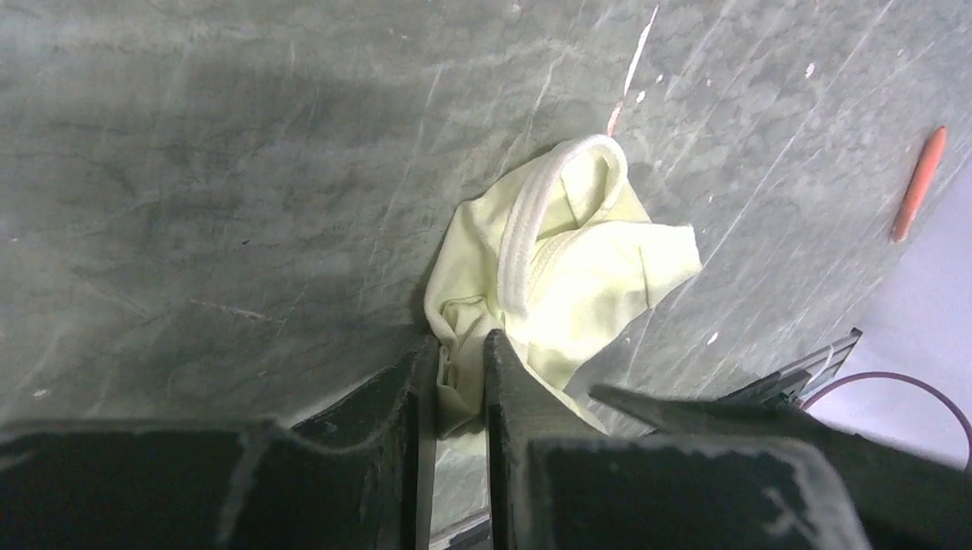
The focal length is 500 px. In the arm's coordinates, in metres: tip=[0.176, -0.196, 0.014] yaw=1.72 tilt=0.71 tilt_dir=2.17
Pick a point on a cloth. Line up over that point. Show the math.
Cloth: at (558, 262)
Spot straight below the gripper: (449, 322)
Gap right in the picture: about 0.033 m
Gap up in the picture: about 0.016 m
Picture right, in the arm's axes = (cos(yaw), sin(yaw)) = (cos(1.72), sin(1.72)) = (-0.149, 0.989)
Picture up, in the arm's axes = (-sin(yaw), cos(yaw)) = (-0.989, -0.149)
Move = gap right * picture right + gap up * picture up = 0.033 * (-0.149, 0.989) + 0.016 * (-0.989, -0.149) = (-0.021, 0.030) m
Target = tip + move = (0.176, -0.196) + (-0.021, 0.030) = (0.155, -0.166) m
Length of the move = sqrt((-0.021)^2 + 0.030^2) = 0.037 m
Already lined up (within 0.02 m)? 0.037 >= 0.02, so no
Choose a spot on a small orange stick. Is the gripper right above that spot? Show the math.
Small orange stick: at (933, 149)
Spot straight below the gripper: (449, 322)
Gap right in the picture: about 0.432 m
Gap up in the picture: about -0.030 m (measured parallel to the ground, though from here the point appears above the landing spot)
Picture right, in the arm's axes = (cos(yaw), sin(yaw)) = (cos(1.72), sin(1.72)) = (-0.149, 0.989)
Picture up, in the arm's axes = (-sin(yaw), cos(yaw)) = (-0.989, -0.149)
Move = gap right * picture right + gap up * picture up = 0.432 * (-0.149, 0.989) + (-0.030) * (-0.989, -0.149) = (-0.035, 0.432) m
Target = tip + move = (0.176, -0.196) + (-0.035, 0.432) = (0.141, 0.236) m
Length of the move = sqrt((-0.035)^2 + 0.432^2) = 0.433 m
Lined up (within 0.02 m)? 0.433 >= 0.02, so no
